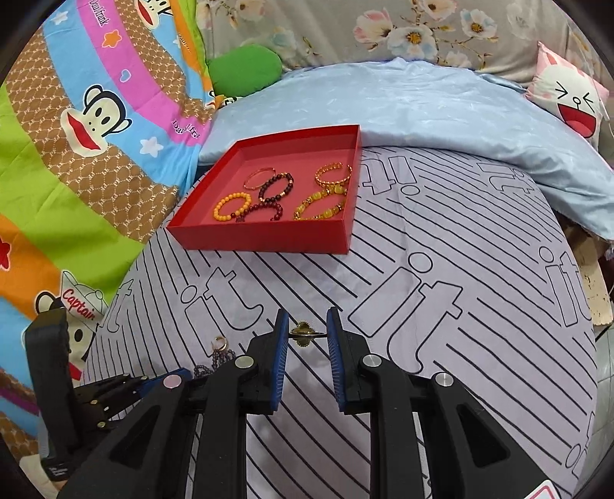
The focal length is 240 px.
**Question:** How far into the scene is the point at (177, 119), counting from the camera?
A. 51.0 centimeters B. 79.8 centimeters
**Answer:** A

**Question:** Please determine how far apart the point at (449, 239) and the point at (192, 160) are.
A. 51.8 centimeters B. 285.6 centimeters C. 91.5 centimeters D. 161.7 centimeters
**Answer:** A

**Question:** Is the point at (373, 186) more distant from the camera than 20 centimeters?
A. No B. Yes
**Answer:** B

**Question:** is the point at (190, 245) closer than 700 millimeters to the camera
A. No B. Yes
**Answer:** B

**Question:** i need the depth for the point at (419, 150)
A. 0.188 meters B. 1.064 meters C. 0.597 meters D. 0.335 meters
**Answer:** D

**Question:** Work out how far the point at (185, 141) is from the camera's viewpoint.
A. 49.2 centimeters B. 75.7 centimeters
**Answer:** A

